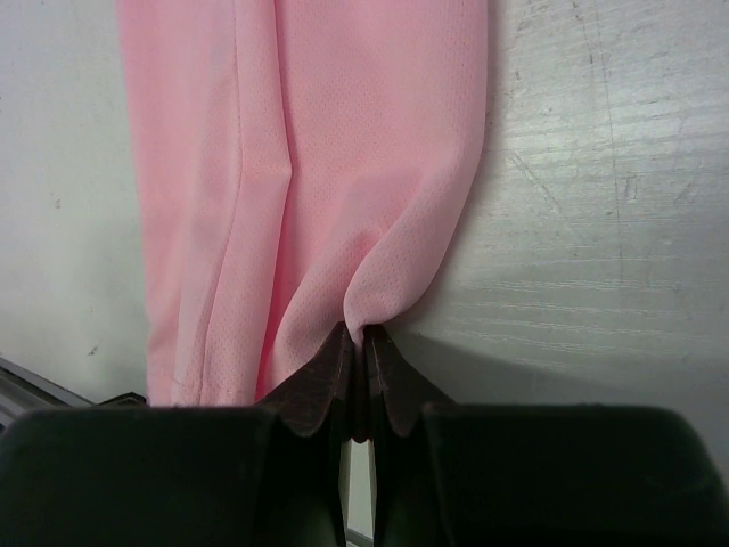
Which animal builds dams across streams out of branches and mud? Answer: Beavers build dams across streams using branches and mud.
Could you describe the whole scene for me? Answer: Pink cloth with a fine dotted texture lies in folds across a light, scratched surface. At the bottom of the view, the dark fingers of a gripper come together and bunch up part of the cloth between their tips.
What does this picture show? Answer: A dark two-fingered gripper is pinching a piece of pink fabric over a pale, scuffed surface.
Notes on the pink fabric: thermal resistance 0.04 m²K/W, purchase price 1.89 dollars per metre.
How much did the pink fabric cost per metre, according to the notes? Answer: The pink fabric cost 1.89 dollars per metre.
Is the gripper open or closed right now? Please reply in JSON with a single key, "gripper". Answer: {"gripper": "closed"}
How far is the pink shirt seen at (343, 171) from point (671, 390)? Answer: As the crow flies, the pink shirt seen at (343, 171) to point (671, 390) is 10.8 cm.
